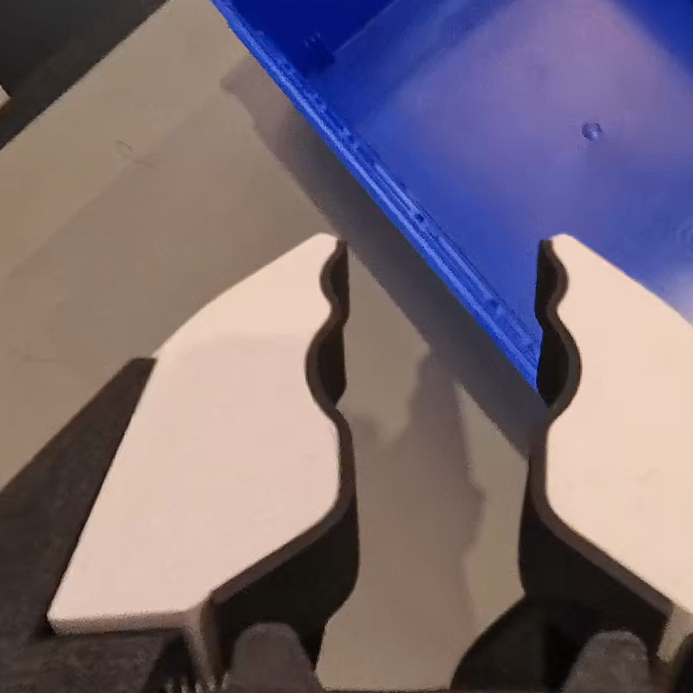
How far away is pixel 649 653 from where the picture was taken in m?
0.06

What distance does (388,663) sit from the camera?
0.34m

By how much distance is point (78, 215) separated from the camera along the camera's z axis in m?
0.40

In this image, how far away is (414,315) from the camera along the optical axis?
34.2 centimetres

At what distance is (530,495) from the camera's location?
75mm

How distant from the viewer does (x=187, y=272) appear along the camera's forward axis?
38.2cm

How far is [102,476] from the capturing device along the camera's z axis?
3.24 inches

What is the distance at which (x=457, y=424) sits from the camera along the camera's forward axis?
332 mm

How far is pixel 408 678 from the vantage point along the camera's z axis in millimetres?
332
